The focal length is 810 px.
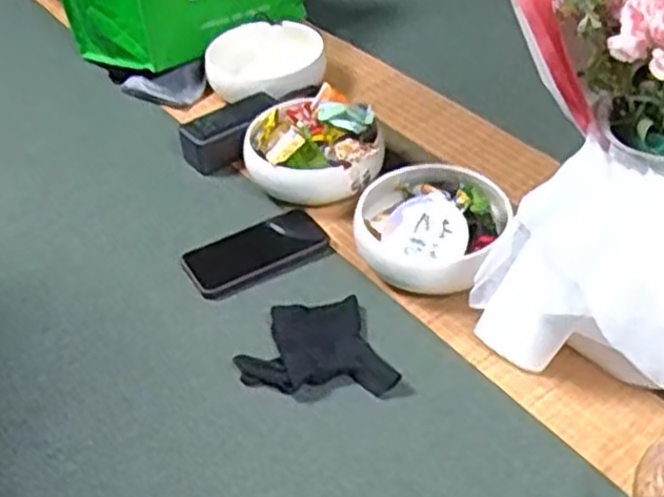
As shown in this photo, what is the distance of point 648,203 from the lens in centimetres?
61.3

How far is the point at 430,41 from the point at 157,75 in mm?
462

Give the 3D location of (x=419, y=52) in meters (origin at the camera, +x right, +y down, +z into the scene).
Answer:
(0.140, -0.315, 1.299)

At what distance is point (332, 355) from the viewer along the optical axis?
0.75m

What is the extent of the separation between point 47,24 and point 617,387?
101.3 cm

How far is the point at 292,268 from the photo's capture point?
2.784 feet

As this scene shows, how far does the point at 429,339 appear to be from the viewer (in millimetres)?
781

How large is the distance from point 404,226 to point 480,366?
0.15m

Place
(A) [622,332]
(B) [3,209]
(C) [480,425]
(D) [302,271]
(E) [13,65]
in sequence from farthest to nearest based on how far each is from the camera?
(E) [13,65] → (B) [3,209] → (D) [302,271] → (C) [480,425] → (A) [622,332]

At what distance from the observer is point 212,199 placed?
0.94m

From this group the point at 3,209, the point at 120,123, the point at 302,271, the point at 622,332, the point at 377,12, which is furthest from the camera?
the point at 377,12

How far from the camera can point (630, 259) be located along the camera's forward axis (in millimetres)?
621

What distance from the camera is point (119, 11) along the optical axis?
1.08 m

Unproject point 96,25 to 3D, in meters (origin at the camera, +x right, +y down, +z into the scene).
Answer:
(-0.319, -0.302, 1.100)

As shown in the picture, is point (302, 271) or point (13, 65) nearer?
point (302, 271)

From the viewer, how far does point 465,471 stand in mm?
671

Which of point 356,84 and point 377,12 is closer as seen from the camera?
point 356,84

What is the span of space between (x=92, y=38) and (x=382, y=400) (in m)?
0.70

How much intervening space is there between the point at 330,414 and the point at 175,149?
0.47 m

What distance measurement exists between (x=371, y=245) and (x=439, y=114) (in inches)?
12.50

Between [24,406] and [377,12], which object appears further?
[377,12]

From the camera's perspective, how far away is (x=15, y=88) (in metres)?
1.17

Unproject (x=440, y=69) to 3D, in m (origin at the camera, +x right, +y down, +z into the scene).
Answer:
(0.171, -0.283, 1.282)
